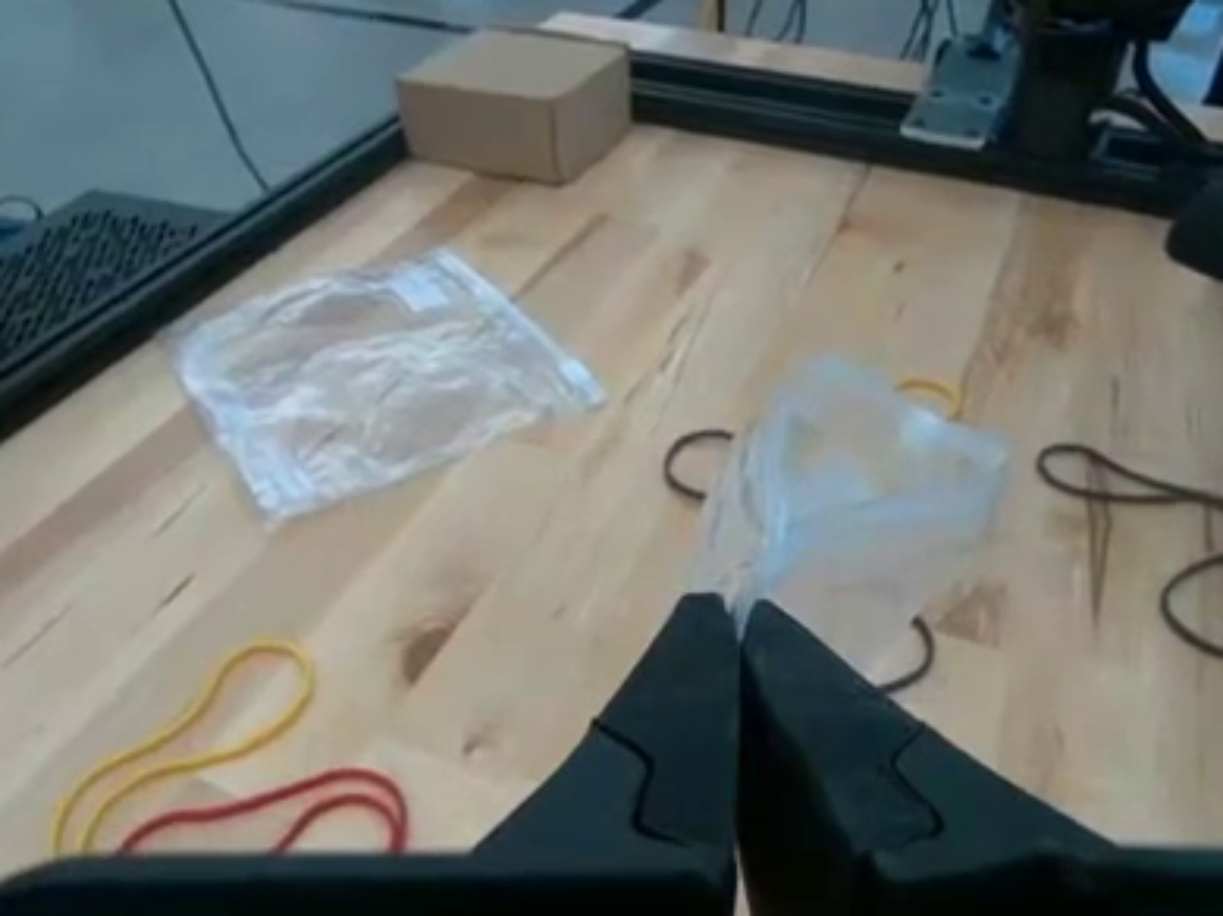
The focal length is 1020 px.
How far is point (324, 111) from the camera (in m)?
2.672
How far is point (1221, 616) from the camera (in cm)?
35.3
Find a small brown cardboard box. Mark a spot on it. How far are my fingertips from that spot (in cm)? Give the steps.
Where the fingertips would meet: at (726, 649), depth ≈ 11.0 cm
Small brown cardboard box: at (515, 101), depth ≈ 58.3 cm
Ahead = object depth - fingertip depth = 58.3 - 11.0 = 47.3 cm
Right of the fingertips ≈ -7.7 cm
Down from the fingertips ≈ -23.1 cm
Total distance = √(ahead² + right² + down²) = √(47.3² + (-7.7)² + (-23.1)²) = 53.2 cm
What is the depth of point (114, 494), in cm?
40.3
